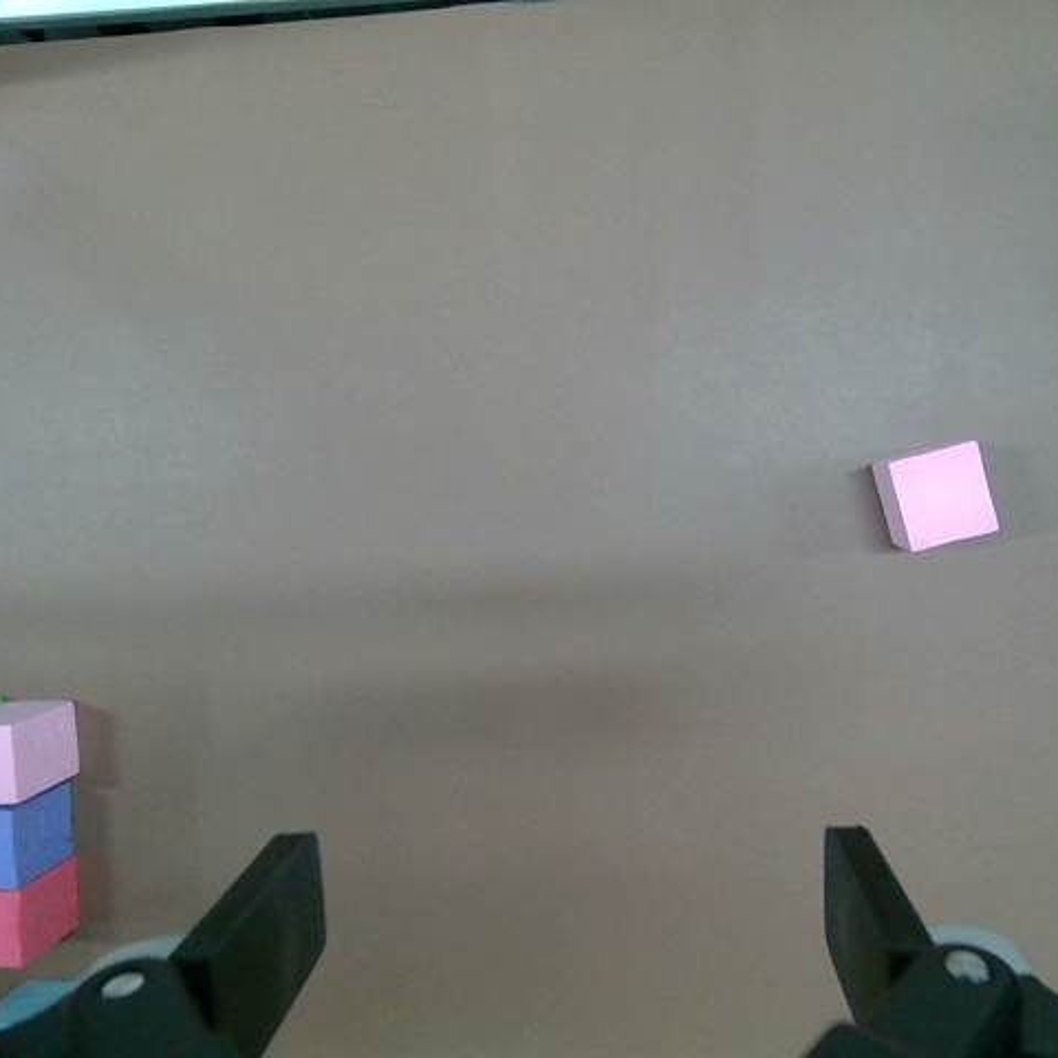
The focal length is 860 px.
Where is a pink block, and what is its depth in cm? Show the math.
Pixel: (937, 501)
Edges: (885, 509), (985, 485)
Size in the image = √((985 − 885)² + (509 − 485)²) = 103 px
Physical size ≈ 6.7 cm
Distance from the camera = focal length × physical size / size in the image = 860 × 6.7 / 103 = 55.9 cm
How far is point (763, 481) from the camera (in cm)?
62.6
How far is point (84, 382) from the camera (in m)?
0.668
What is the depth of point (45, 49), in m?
0.654
